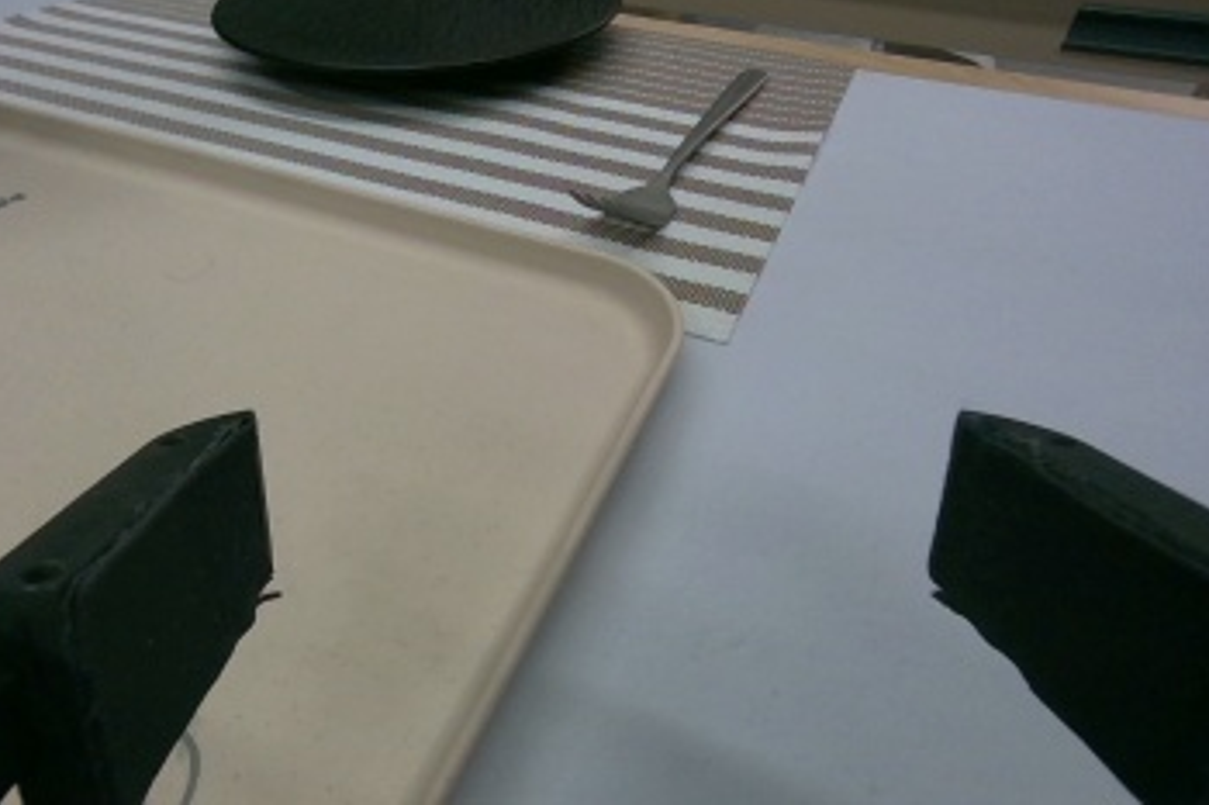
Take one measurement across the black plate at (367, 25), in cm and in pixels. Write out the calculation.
True size ≈ 18.5 cm
Edge pixels: (215, 27), (602, 27)
Size in the image = 602 - 215 = 387 px
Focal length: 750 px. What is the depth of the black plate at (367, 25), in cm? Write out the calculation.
Depth = focal length * true size / size in the image = 750 * 18.5 / 387 = 35.9 cm
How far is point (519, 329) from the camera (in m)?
0.22
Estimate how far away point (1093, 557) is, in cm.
7.3
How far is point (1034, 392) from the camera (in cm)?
20.3
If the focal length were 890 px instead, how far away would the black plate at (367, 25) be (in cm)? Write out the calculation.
Depth = focal length * true size / size in the image = 890 * 18.5 / 387 = 42.5 cm
